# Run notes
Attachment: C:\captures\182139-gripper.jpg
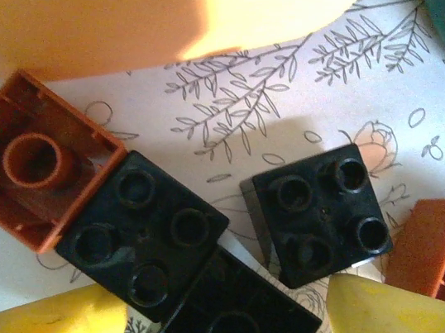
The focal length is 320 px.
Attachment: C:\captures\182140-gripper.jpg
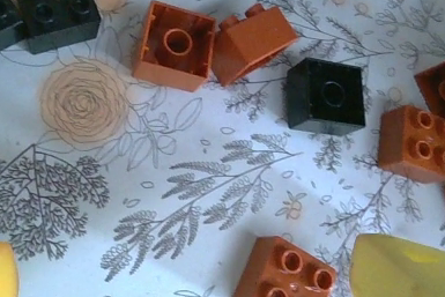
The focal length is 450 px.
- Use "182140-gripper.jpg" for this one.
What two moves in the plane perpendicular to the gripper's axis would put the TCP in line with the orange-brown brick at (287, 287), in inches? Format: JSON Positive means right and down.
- {"right_in": 1.7, "down_in": 3.1}
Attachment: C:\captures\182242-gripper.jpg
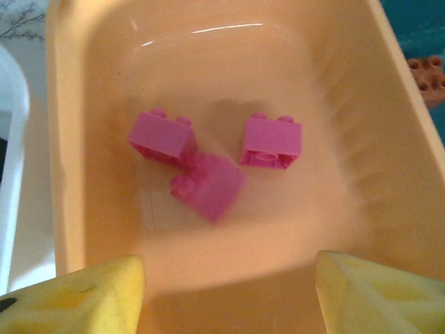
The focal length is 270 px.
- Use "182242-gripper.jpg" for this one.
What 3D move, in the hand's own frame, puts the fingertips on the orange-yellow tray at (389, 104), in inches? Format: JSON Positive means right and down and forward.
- {"right_in": 3.1, "down_in": -1.6, "forward_in": 2.5}
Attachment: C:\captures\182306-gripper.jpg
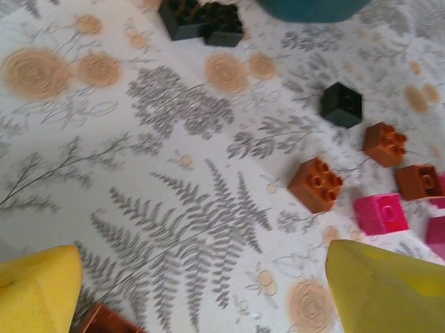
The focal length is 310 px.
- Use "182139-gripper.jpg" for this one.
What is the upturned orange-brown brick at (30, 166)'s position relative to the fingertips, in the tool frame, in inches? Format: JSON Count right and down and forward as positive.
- {"right_in": -2.1, "down_in": -1.4, "forward_in": 0.4}
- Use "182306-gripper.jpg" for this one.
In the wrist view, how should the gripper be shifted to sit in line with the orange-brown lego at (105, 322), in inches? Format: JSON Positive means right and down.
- {"right_in": -1.9, "down_in": 3.0}
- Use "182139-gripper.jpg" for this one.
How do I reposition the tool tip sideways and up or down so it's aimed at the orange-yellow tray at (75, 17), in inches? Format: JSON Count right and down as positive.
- {"right_in": -1.2, "down_in": -2.8}
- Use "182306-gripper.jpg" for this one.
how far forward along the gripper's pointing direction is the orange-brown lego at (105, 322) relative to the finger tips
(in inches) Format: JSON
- {"result_in": 1.2}
